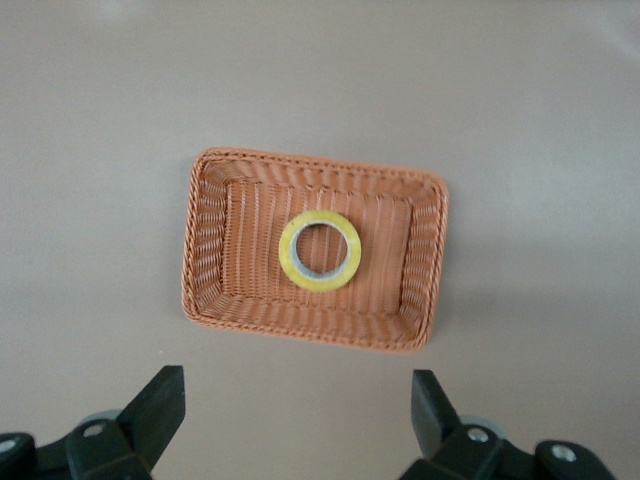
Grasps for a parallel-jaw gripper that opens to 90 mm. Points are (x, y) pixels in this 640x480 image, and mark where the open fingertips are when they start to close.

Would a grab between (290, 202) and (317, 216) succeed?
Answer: No

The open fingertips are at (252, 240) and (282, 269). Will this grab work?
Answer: No

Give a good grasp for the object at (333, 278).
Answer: [[278, 230], [305, 242]]

